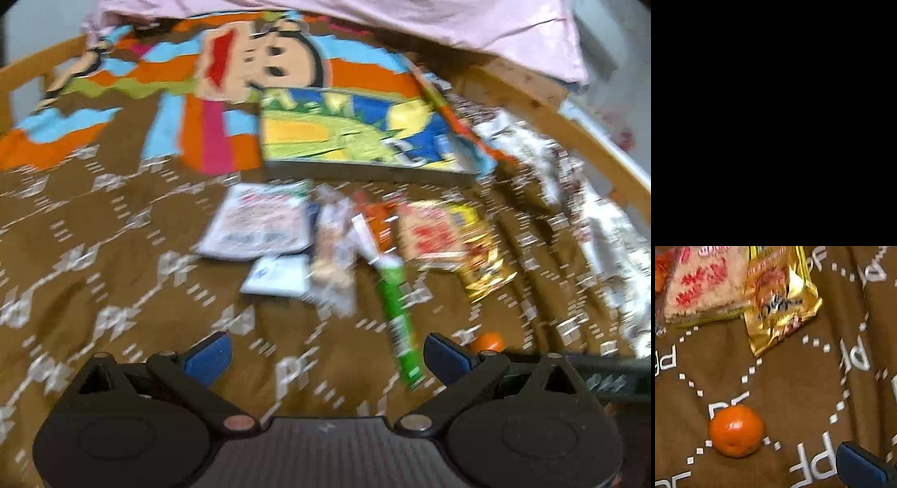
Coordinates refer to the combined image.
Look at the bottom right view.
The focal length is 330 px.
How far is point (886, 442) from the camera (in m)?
0.158
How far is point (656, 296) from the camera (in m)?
0.298
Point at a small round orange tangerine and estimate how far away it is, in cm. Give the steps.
Position in the image: (737, 430)
Edge pixels: (711, 440), (763, 422)
Size in the image = √((763 − 711)² + (440 − 422)²) = 55 px
Actual size ≈ 3.4 cm
Distance = focal length × actual size / size in the image = 330 × 3.4 / 55 = 20.4 cm
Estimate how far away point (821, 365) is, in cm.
21.6
